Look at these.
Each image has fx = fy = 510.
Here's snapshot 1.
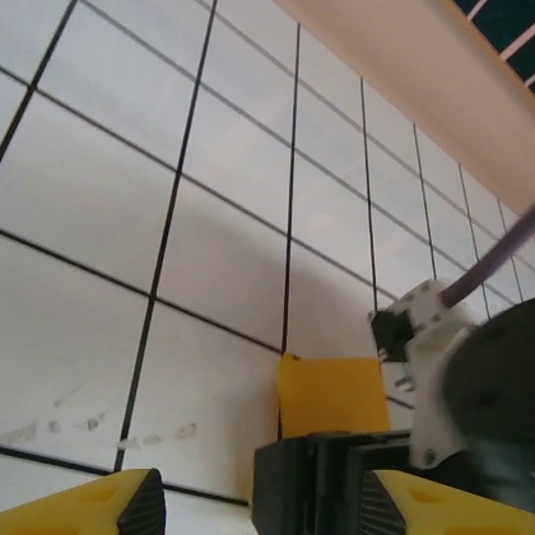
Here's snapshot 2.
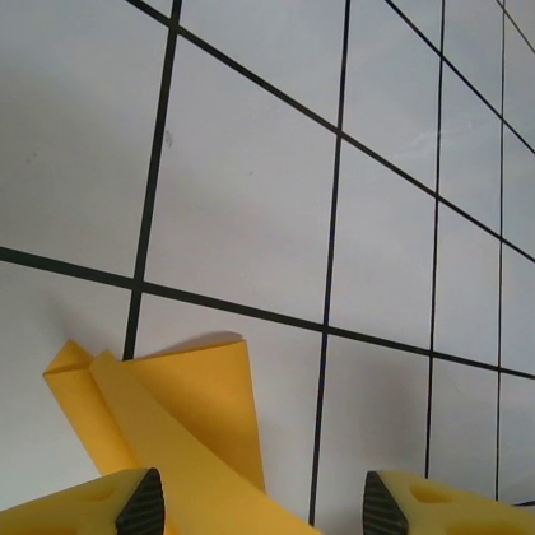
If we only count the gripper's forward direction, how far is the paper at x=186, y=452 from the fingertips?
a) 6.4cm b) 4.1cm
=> a
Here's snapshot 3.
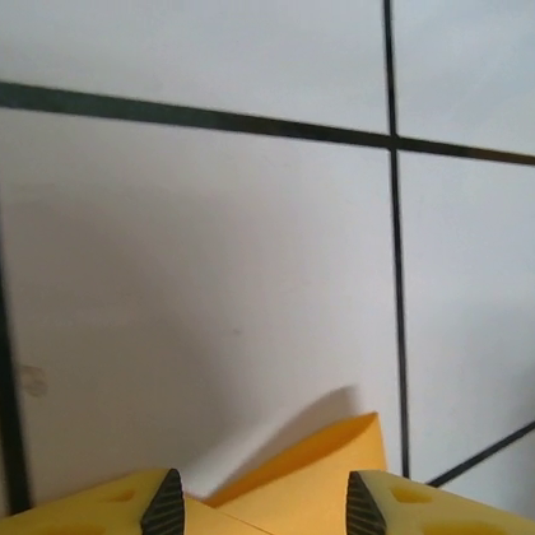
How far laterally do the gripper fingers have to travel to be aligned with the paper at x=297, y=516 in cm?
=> 0.8cm to the right
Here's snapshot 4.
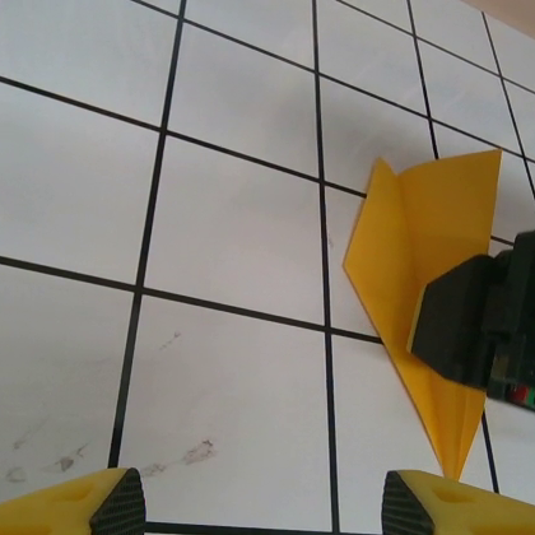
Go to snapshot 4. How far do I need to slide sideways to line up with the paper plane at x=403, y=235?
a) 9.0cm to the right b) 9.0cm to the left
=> a
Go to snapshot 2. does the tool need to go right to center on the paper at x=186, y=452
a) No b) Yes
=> a
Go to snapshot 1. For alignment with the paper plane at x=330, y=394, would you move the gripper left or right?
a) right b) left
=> a
